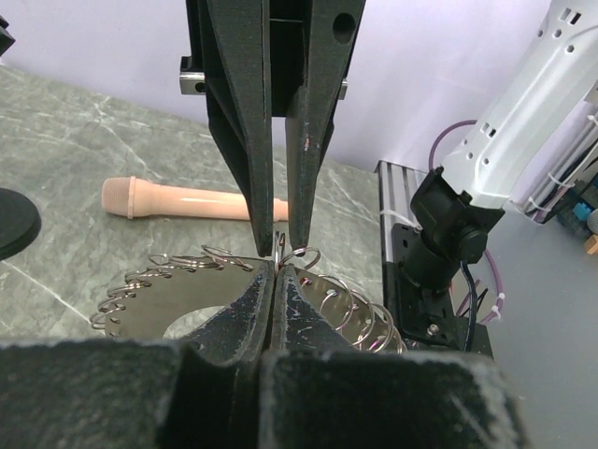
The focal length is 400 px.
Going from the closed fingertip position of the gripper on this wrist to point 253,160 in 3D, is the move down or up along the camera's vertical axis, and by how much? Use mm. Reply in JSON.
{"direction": "up", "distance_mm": 41}

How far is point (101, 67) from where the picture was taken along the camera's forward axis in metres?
0.70

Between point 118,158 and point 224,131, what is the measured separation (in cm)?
44.7

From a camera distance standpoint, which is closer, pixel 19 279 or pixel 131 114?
pixel 19 279

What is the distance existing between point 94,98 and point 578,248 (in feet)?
2.82

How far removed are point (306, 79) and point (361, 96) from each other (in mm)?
577

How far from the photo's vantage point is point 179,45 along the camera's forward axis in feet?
2.17

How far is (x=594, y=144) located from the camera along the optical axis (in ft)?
2.12

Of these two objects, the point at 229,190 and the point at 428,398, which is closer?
the point at 428,398

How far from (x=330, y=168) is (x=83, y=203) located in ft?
1.25

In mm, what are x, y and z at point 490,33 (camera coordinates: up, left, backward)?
(284, -284, -598)

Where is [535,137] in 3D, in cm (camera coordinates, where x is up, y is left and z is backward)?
(7.9, -21.5, -36.5)

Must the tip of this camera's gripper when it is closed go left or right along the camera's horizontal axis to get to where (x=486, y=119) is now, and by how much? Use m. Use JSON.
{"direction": "right", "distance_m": 0.187}

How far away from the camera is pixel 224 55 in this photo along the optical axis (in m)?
0.13

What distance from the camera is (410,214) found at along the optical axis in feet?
2.10

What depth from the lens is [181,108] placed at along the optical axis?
73.0 cm

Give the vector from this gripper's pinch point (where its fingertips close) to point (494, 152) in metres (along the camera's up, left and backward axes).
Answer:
(0.085, -0.191, -0.230)

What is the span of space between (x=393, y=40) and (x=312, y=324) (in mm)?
629

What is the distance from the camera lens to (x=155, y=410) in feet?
0.10

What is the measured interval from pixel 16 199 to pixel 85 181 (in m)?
0.09

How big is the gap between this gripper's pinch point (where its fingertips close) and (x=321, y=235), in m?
0.40

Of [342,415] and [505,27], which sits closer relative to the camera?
[342,415]

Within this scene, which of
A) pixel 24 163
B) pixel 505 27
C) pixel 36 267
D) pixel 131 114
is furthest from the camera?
pixel 131 114

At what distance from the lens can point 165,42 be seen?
0.67m

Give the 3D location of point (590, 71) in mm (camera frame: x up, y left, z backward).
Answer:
(124, -236, -327)

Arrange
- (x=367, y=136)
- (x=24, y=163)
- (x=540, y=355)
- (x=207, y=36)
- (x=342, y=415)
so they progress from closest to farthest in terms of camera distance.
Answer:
(x=342, y=415)
(x=207, y=36)
(x=540, y=355)
(x=24, y=163)
(x=367, y=136)

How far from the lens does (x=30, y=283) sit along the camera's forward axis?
1.254ft
